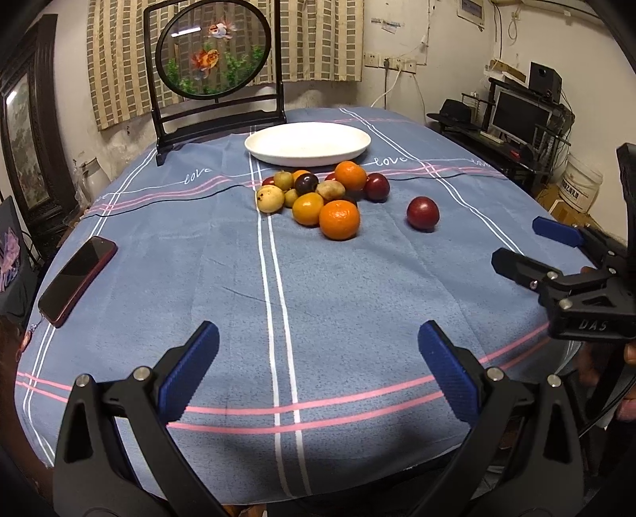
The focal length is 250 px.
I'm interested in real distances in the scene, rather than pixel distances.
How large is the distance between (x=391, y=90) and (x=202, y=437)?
1.57 m

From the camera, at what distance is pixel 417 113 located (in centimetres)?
126.0

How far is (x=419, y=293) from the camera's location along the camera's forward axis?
0.682 feet

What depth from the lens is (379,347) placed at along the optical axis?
0.17 metres

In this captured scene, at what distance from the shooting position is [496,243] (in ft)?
0.86

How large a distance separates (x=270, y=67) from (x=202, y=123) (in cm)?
69.8

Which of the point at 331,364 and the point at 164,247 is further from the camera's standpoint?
the point at 164,247

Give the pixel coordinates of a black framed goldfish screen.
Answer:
(217,76)

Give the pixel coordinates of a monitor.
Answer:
(521, 115)

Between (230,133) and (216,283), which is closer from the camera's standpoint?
(216,283)

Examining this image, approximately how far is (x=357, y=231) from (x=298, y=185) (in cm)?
9.4

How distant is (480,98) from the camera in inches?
46.24

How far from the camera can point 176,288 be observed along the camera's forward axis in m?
0.22

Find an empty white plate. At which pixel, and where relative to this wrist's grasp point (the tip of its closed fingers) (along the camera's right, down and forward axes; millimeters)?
[308, 144], offset (-20, -269, 364)

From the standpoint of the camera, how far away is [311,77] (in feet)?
3.28

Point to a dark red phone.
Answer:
[78, 280]

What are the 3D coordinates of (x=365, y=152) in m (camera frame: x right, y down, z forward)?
(0.098, -0.204, 0.465)

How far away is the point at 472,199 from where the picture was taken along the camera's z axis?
340mm

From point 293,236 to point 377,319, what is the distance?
0.14 metres

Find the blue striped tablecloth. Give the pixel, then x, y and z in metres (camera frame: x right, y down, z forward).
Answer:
[223,255], at (-0.103, 0.003, 0.253)

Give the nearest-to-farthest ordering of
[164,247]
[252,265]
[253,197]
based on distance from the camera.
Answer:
[252,265]
[164,247]
[253,197]

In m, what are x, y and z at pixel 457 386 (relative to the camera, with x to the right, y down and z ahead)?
(0.049, 0.047, 0.066)
